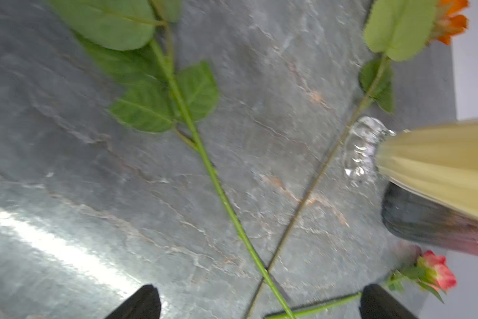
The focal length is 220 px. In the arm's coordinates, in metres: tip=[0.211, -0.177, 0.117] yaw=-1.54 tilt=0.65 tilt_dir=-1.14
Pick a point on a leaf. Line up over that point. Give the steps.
Leaf: pixel (402, 15)
Going straight down, the gripper lands at: (183, 213)
Offset right in the picture: about 0.251 m
Offset up in the picture: about 0.179 m
Picture right, in the arm's axes = (cos(yaw), sin(yaw)) = (cos(-1.54), sin(-1.54)) = (0.031, -1.000)
Picture up, in the arm's axes = (-sin(yaw), cos(yaw)) = (1.000, 0.031)
Move = offset right * picture right + offset up * picture up = 0.251 * (0.031, -1.000) + 0.179 * (1.000, 0.031) = (0.187, -0.245) m
New position = tip + move = (0.211, -0.177) + (0.187, -0.245) = (0.398, -0.422) m
Length of the move = sqrt(0.187^2 + (-0.245)^2) = 0.308 m
Lined up to begin with (within 0.02 m)? 0.308 >= 0.02, so no
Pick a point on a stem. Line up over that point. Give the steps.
Stem: pixel (167, 69)
Going straight down, the gripper lands at: (183, 213)
Offset right in the picture: about -0.006 m
Offset up in the picture: about 0.102 m
Picture right, in the arm's axes = (cos(yaw), sin(yaw)) = (cos(-1.54), sin(-1.54)) = (0.031, -1.000)
Picture up, in the arm's axes = (-sin(yaw), cos(yaw)) = (1.000, 0.031)
Move = offset right * picture right + offset up * picture up = -0.006 * (0.031, -1.000) + 0.102 * (1.000, 0.031) = (0.102, 0.009) m
New position = tip + move = (0.211, -0.177) + (0.102, 0.009) = (0.313, -0.168) m
Length of the move = sqrt(0.102^2 + 0.009^2) = 0.102 m
Lined up to begin with (within 0.02 m)? 0.102 >= 0.02, so no
